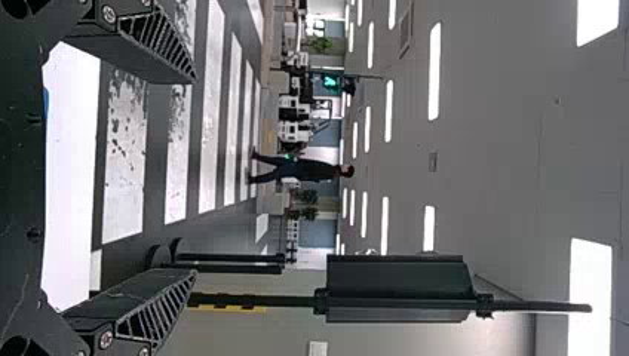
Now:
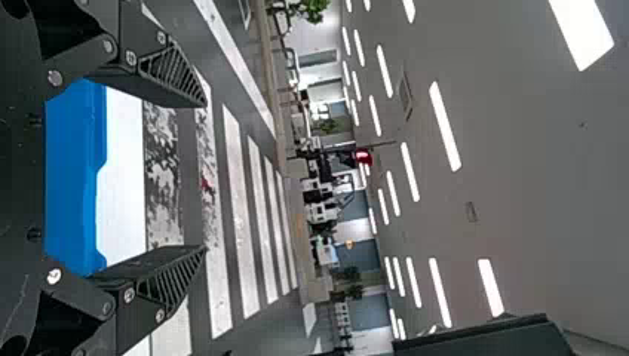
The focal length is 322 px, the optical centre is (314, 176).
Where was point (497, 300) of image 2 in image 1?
[430, 244]
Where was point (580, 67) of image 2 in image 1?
[578, 43]
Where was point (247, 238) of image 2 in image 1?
[213, 139]
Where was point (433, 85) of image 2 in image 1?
[436, 27]
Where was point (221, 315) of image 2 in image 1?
[176, 205]
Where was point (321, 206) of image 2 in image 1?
[294, 126]
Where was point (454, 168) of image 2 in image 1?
[431, 117]
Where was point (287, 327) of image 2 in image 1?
[238, 229]
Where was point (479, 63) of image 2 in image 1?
[488, 14]
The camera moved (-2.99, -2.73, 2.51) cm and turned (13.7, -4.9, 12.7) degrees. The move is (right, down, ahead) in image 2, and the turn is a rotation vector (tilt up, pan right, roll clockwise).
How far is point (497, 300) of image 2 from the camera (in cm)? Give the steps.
Same point in image 1: (430, 244)
Lens distortion: small
Without the rotation = (430, 244) rotated by (-13.7, 4.9, -12.7) degrees = (495, 299)
Parallax in x = 495 - 497 = -2 px, too small to triangulate
Estimated depth: about 373.5 cm
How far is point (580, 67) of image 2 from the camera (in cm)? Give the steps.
Same point in image 1: (578, 43)
Lens distortion: small
Without the rotation = (578, 43) rotated by (-13.7, 4.9, -12.7) degrees = (573, 65)
Parallax in x = 573 - 580 = -7 px, too small to triangulate
Estimated depth: about 198.4 cm
